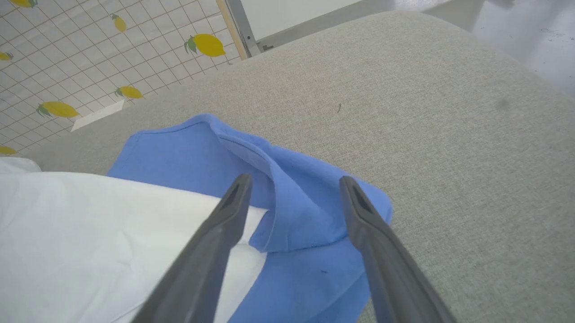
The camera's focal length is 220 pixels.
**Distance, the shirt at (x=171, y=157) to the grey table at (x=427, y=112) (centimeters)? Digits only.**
25.2

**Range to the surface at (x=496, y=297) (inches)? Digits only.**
4.7

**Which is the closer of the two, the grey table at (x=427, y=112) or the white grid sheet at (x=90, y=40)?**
grey table

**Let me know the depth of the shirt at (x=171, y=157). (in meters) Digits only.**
0.228

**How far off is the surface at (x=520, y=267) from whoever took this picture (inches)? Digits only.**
4.9

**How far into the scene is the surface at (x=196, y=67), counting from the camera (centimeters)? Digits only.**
74.2

